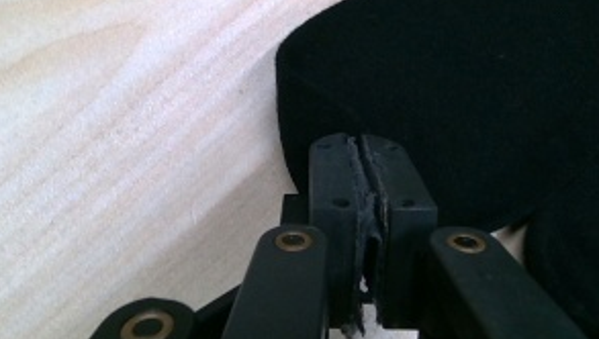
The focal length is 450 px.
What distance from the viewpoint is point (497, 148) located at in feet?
0.347

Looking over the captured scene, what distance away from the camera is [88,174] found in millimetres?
110

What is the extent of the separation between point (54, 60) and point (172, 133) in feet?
0.121

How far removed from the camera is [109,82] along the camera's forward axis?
117mm

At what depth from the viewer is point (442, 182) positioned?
0.330ft

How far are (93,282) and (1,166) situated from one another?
36 millimetres

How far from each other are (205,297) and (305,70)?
5.9cm

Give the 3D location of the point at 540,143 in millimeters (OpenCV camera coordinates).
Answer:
(61, -6, 110)

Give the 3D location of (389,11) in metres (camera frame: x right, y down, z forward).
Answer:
(0.025, -0.044, 0.120)

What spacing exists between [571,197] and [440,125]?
1.70 inches

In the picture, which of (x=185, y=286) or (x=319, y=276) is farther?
(x=185, y=286)

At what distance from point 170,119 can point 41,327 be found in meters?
0.056

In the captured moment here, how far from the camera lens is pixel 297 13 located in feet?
0.426

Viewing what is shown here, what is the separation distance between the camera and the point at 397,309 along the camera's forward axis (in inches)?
3.03

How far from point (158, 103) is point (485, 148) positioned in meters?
0.084

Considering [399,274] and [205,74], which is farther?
[205,74]

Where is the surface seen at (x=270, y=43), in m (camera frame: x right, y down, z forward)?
(-0.008, -0.036, 0.126)

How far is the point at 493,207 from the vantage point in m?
0.102

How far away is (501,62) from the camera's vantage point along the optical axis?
0.390ft

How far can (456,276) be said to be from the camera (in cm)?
6.3

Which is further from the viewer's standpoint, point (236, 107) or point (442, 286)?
point (236, 107)
